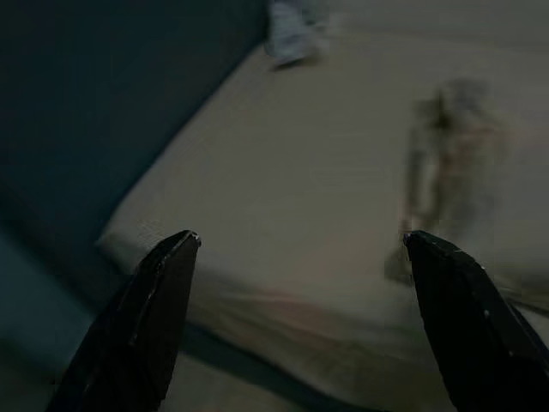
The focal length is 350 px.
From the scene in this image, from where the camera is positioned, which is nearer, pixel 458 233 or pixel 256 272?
pixel 458 233

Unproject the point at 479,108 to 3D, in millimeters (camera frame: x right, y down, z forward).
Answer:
(295, -141, 506)

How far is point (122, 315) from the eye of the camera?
0.071 m

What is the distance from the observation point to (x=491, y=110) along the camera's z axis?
0.489 m

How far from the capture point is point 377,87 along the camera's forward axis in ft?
2.539

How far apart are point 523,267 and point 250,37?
78.6 cm

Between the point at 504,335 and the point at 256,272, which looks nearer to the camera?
the point at 504,335

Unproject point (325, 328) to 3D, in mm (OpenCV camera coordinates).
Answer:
(60, 154, 436)

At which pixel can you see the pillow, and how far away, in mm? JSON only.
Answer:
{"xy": [454, 189], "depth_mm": 448}

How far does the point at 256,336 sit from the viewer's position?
0.507 m

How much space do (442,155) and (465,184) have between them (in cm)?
10.1

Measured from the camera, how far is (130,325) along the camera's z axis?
6.9 cm

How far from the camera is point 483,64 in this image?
81.8 centimetres

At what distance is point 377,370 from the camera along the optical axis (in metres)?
0.438

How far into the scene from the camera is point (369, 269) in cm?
44.9

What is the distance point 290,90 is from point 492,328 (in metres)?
0.775

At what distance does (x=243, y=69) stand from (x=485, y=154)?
0.607 metres

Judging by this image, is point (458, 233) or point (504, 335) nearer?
point (504, 335)
